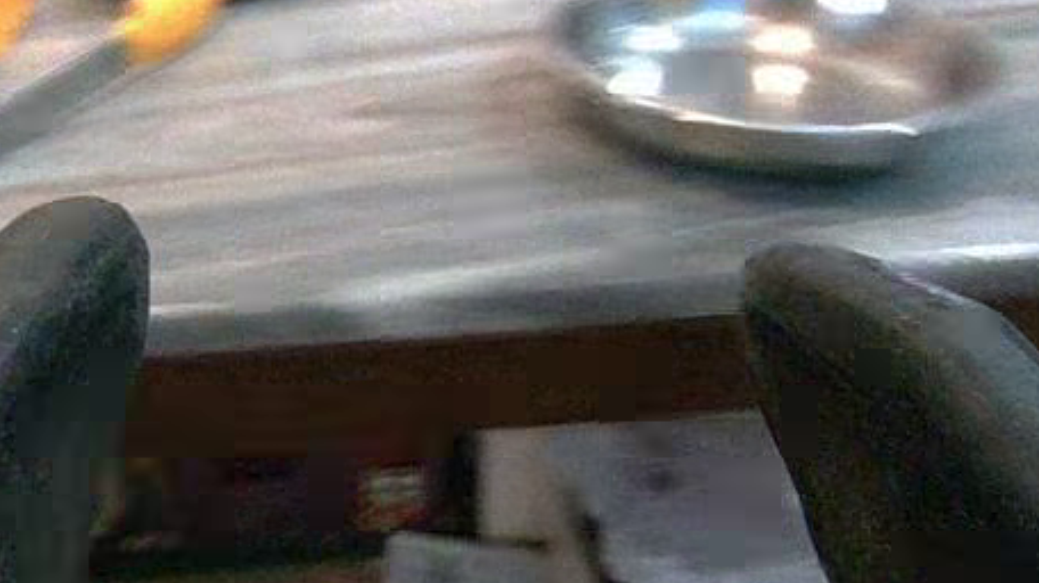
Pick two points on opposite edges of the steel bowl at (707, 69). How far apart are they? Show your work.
Real size: about 15.3 cm
Edge pixels: (553, 60), (992, 86)
Size in pixels = sqrt((992 - 553)^2 + (86 - 60)^2) = 440 px
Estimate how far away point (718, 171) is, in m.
0.326
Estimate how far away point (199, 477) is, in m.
0.931
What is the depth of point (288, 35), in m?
0.452
